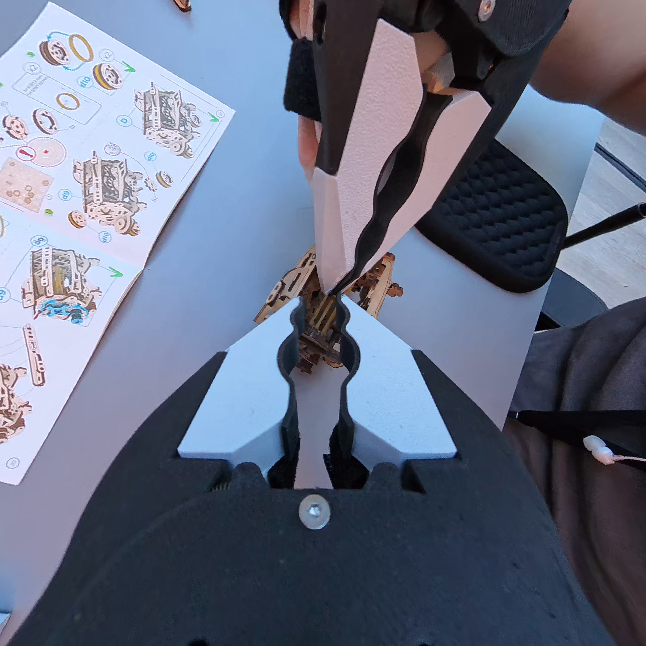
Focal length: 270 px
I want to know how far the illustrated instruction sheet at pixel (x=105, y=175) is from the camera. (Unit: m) 0.193 m.
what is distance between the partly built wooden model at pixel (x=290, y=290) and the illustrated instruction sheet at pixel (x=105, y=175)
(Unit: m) 0.166 m.
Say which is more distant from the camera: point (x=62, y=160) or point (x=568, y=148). Point (x=568, y=148).
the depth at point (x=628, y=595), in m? 0.186 m.
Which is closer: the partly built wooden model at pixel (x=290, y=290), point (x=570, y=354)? The partly built wooden model at pixel (x=290, y=290).
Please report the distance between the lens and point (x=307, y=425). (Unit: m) 0.217 m.
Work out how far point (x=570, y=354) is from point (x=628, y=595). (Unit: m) 0.194 m.
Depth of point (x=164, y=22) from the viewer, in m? 0.218 m.
